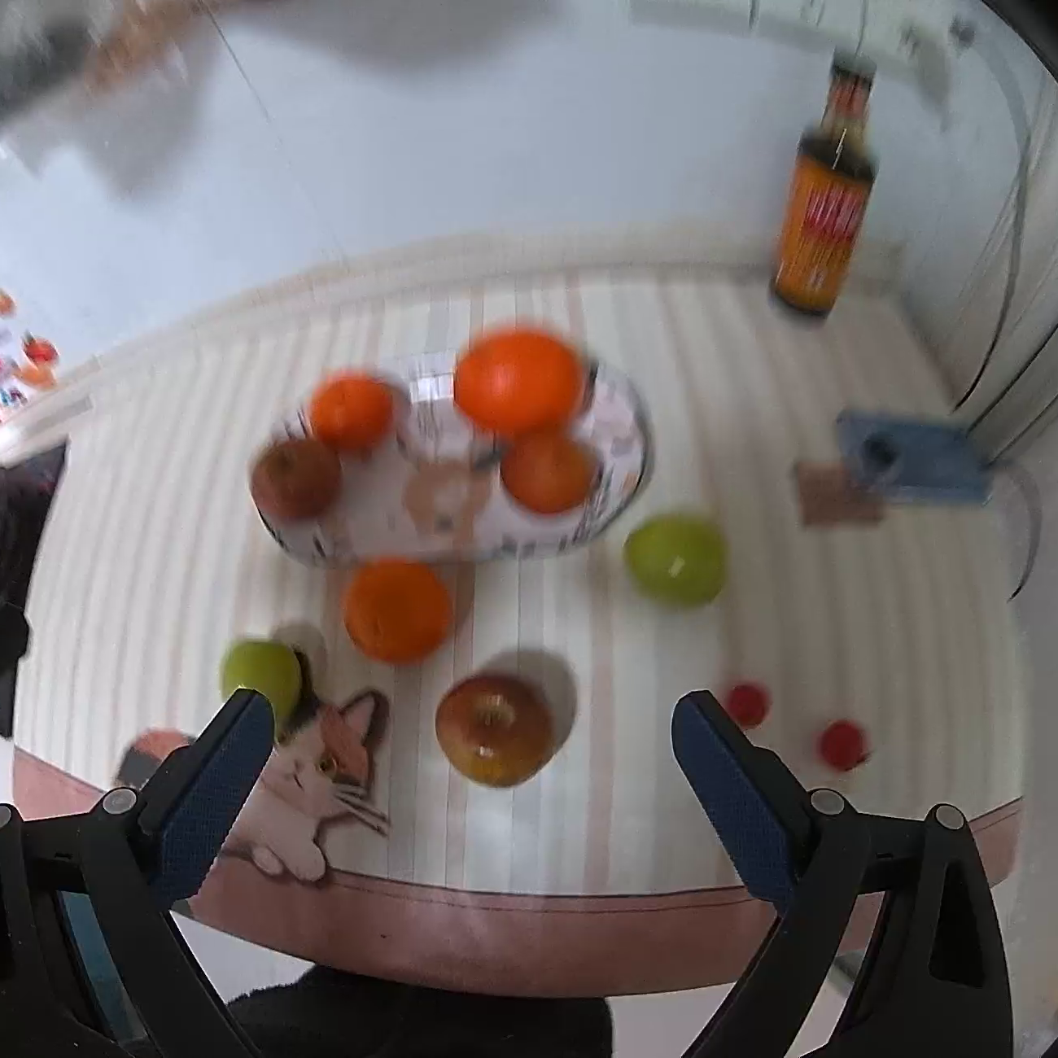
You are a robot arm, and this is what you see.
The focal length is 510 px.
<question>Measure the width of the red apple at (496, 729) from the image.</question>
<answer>6.1 cm or so.</answer>
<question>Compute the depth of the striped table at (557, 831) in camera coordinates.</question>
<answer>It's about 26.3 cm away.</answer>
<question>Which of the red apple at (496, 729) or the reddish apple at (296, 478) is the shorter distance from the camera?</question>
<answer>the red apple</answer>
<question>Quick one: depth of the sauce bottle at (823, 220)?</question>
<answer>Looks like 24.2 cm.</answer>
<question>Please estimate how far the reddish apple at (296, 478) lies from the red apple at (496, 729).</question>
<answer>Best guess: 19.5 cm.</answer>
